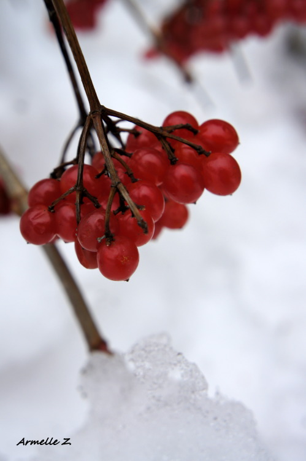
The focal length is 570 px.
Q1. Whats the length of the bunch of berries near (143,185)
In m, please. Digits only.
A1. 0.052

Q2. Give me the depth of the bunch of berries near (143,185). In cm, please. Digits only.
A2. 12.4

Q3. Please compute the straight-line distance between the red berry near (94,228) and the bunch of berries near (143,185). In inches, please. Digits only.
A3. 0.6

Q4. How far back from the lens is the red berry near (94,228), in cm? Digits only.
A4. 12.0

